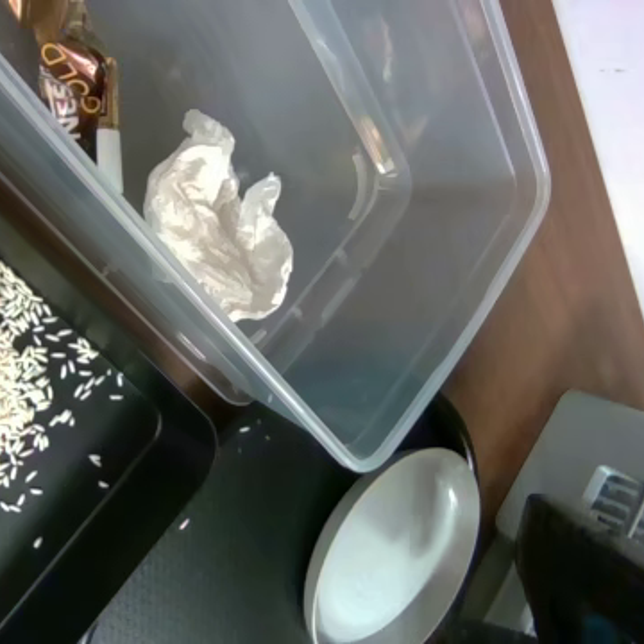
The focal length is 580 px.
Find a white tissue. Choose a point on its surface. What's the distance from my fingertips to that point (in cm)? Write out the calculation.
Where the fingertips would meet: pixel (233, 528), depth ~ 9.5 cm
White tissue: pixel (220, 231), depth ~ 25.3 cm
Ahead = object depth - fingertip depth = 25.3 - 9.5 = 15.8 cm
Right of the fingertips ~ -0.7 cm
Down from the fingertips ~ -7.3 cm
Distance = sqrt(ahead**2 + right**2 + down**2) = sqrt(15.8**2 + (-0.7)**2 + (-7.3)**2) = 17.4 cm
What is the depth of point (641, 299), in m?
0.662
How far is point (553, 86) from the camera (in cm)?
47.5
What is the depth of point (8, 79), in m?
0.143
